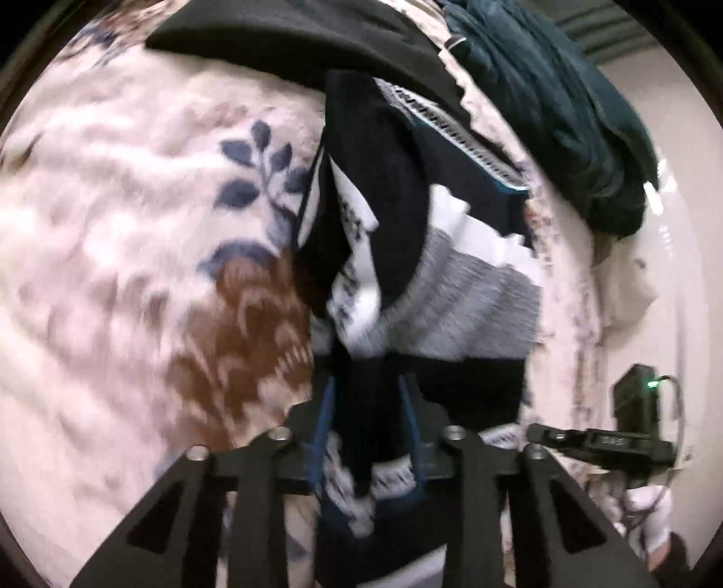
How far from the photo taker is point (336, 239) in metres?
0.133

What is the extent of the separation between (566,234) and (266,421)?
1.980 ft

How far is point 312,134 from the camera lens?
0.494ft

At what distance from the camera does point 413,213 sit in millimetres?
135

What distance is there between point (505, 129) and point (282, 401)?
1.636 ft

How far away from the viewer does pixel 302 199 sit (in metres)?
0.141

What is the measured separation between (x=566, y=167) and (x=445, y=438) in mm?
541

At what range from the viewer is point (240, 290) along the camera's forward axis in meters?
0.119

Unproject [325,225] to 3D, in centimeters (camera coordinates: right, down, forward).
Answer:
(-1.8, -4.1, 13.1)

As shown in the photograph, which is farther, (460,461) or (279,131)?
(279,131)

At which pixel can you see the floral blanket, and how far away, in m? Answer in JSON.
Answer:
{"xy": [136, 272], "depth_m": 0.092}

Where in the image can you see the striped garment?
[470,307]

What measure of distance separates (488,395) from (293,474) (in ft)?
0.519

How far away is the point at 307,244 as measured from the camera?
13.5 cm

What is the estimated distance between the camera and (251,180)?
0.416 ft

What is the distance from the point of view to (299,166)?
144 mm

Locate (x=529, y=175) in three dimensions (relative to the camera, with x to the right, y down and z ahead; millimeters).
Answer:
(281, -223, 362)

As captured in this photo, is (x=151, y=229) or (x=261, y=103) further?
(x=261, y=103)

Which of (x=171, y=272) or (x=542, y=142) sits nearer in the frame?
(x=171, y=272)
